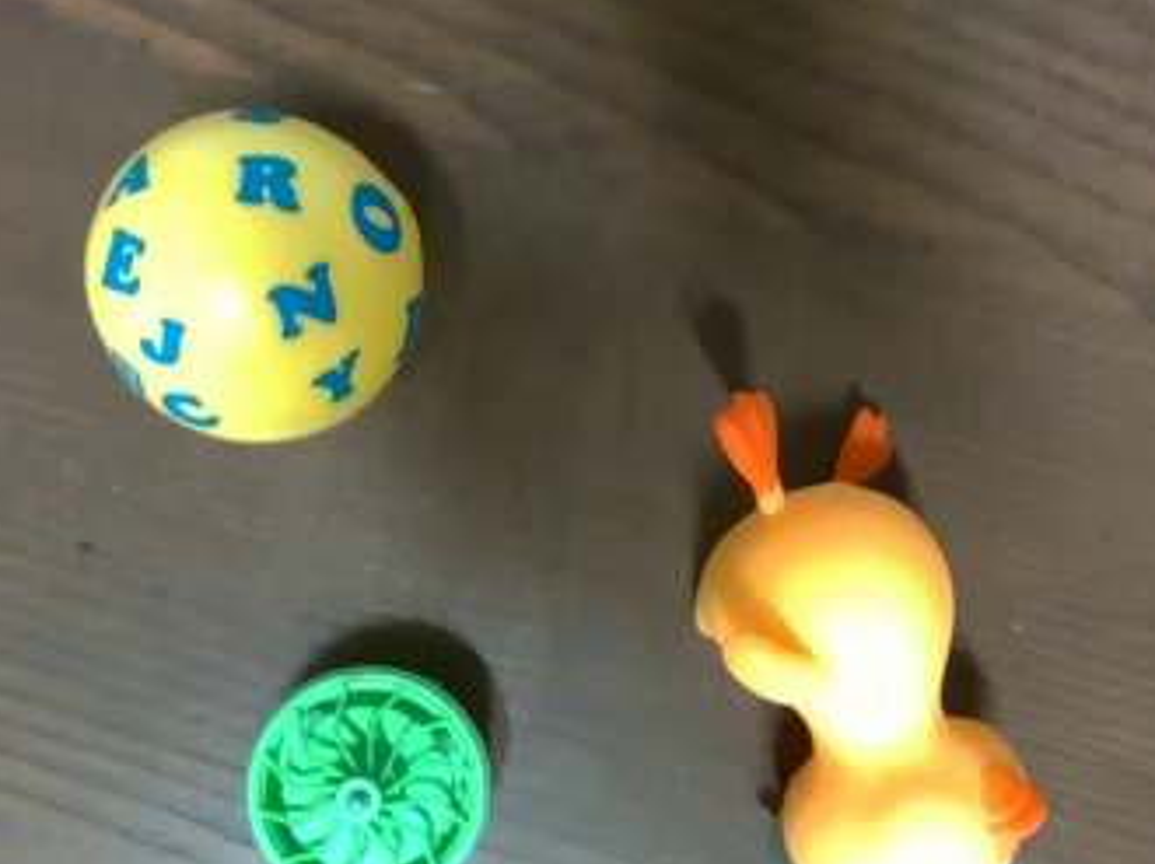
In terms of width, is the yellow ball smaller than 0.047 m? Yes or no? No
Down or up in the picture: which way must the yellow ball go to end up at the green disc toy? Down
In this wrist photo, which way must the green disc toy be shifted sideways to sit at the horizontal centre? Right
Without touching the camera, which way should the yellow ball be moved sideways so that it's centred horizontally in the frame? Right
